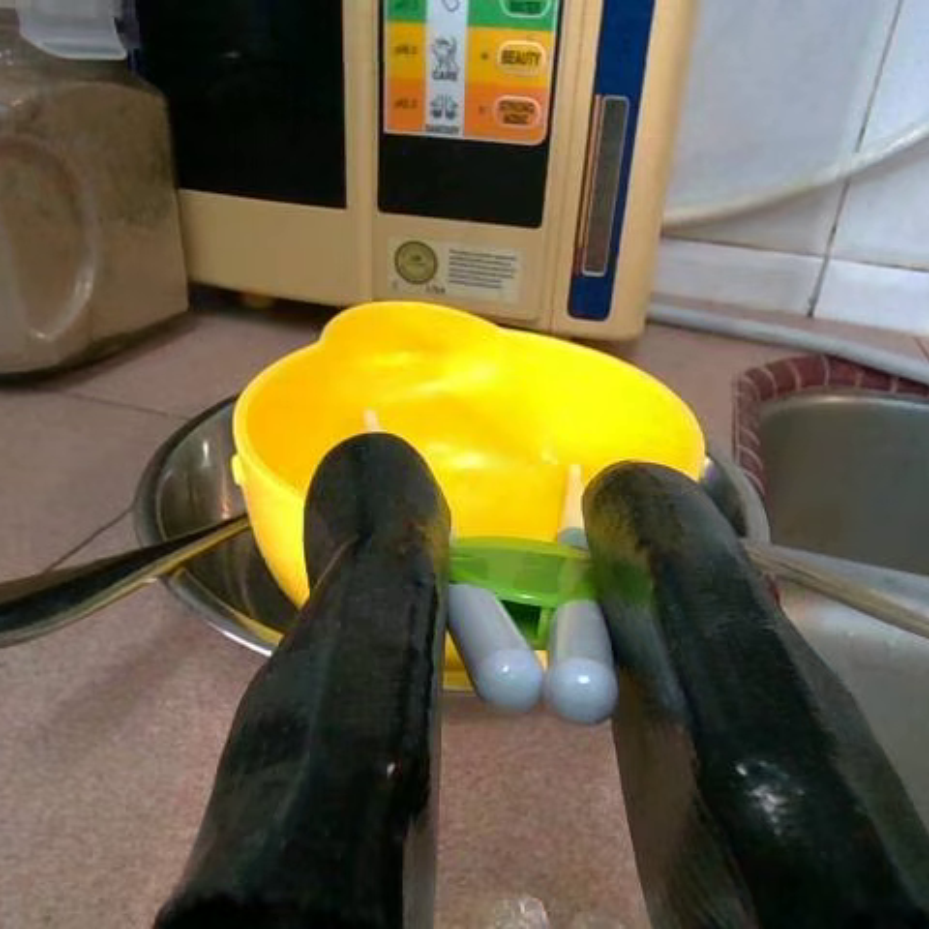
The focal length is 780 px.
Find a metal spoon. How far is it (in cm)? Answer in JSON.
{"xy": [29, 602], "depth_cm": 14.8}
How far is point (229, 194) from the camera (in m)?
0.343
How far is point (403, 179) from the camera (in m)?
0.320
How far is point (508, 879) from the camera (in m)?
0.144
